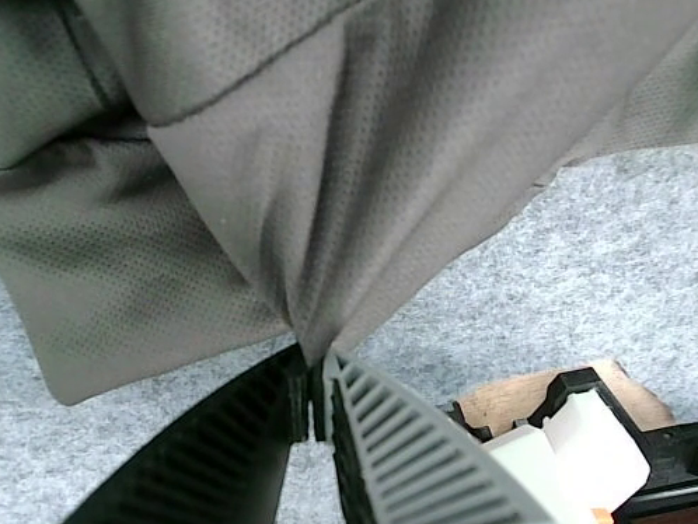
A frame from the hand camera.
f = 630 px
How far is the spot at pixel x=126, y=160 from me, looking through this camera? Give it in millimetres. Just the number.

145

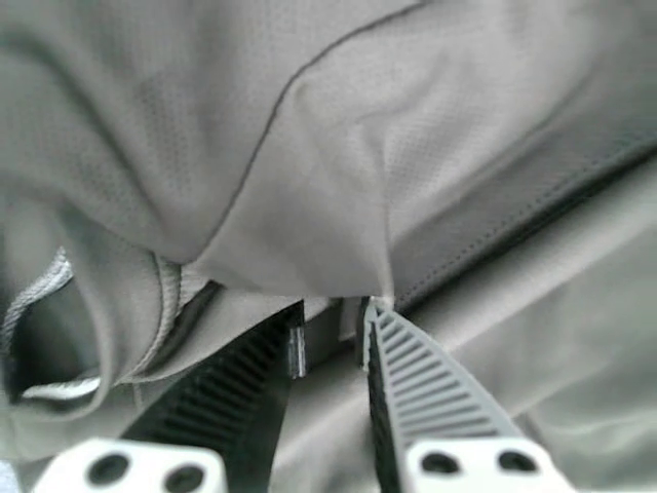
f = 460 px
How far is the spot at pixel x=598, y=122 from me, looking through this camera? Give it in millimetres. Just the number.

117

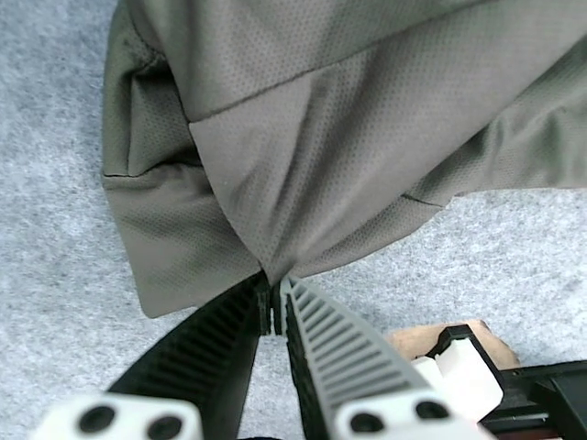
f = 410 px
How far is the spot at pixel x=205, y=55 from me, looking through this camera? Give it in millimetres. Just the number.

122

